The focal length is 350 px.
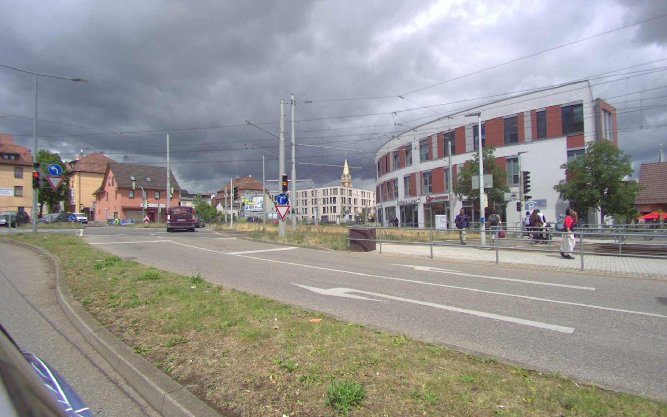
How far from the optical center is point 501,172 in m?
30.2

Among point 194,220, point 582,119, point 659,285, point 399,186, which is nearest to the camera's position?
point 659,285

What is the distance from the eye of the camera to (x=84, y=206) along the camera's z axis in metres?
75.5

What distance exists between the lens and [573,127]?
30722 millimetres

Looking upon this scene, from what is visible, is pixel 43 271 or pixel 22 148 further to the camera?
pixel 22 148

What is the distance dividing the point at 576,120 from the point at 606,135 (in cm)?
502

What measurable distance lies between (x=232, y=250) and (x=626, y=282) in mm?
11692

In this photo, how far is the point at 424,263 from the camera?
32.0 ft

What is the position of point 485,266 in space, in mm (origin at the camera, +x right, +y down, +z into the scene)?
(4261, 1538, 9378)

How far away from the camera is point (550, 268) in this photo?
338 inches

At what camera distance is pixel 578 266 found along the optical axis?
29.4ft

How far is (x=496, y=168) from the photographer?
30409mm

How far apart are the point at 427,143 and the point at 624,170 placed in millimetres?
20777

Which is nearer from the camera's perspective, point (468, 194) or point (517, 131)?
point (468, 194)

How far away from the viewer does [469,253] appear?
1182 cm

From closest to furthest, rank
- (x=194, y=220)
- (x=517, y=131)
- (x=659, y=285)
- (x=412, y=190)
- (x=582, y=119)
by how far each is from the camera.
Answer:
1. (x=659, y=285)
2. (x=194, y=220)
3. (x=582, y=119)
4. (x=517, y=131)
5. (x=412, y=190)

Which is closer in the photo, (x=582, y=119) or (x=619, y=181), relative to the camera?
(x=619, y=181)

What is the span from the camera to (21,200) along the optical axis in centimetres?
4880

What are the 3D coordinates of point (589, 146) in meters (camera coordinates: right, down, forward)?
(22.49, -5.13, 29.84)

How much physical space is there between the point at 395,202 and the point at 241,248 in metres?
37.2

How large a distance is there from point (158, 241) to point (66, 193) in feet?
242

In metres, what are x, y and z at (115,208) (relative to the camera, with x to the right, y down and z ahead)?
(-36.51, 0.15, 59.56)

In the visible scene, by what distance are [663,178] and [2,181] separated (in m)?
89.5
